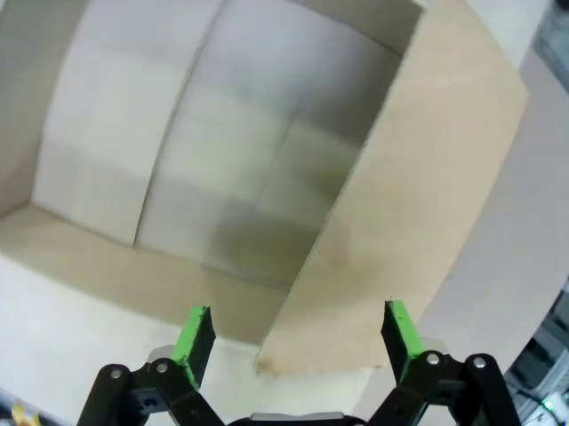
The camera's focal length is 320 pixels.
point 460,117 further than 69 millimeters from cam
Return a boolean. true
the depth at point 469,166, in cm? 16.8 centimeters
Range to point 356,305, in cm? 17.9 centimeters
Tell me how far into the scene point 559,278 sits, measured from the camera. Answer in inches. 15.2 inches
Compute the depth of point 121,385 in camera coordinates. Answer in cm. 8.2 centimeters
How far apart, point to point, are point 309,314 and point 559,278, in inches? 19.7 inches
